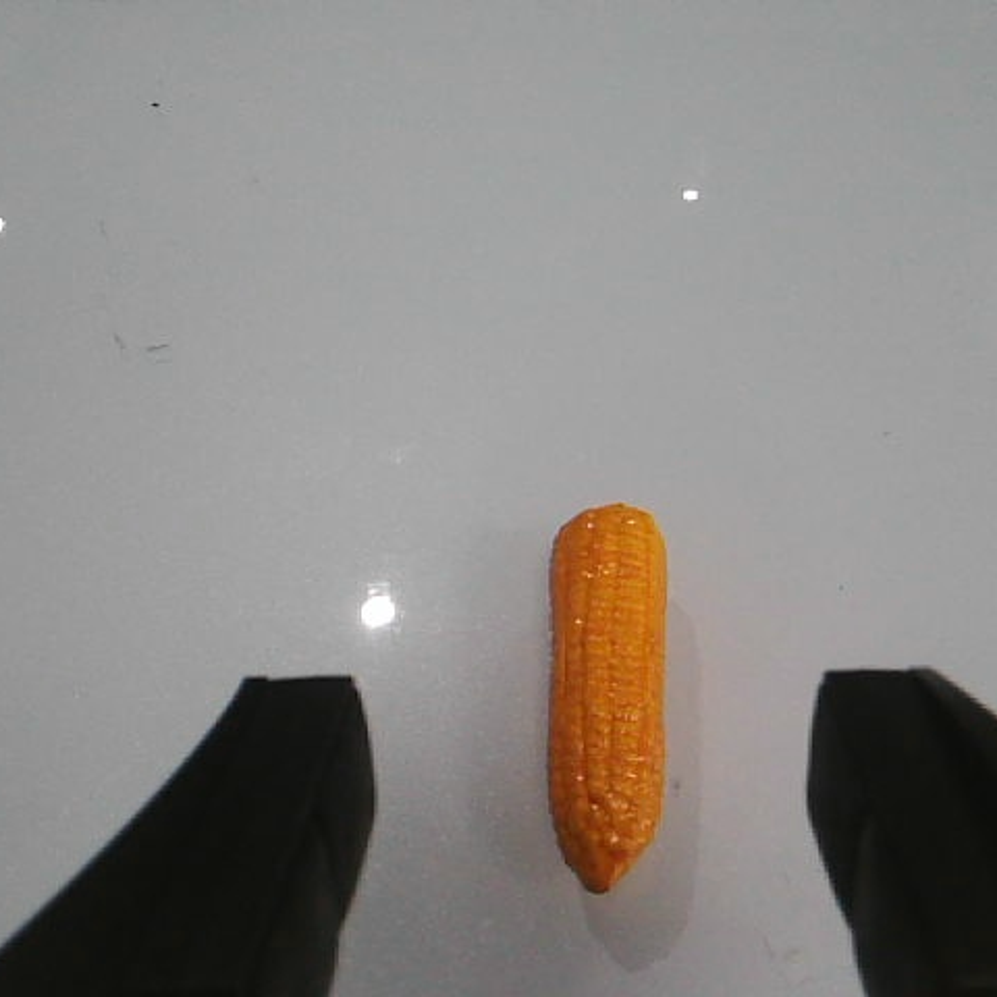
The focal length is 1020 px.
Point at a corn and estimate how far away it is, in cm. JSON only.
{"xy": [609, 570], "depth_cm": 36.1}
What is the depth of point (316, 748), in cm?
9.5
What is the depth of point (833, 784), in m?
0.10
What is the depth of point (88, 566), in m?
0.43
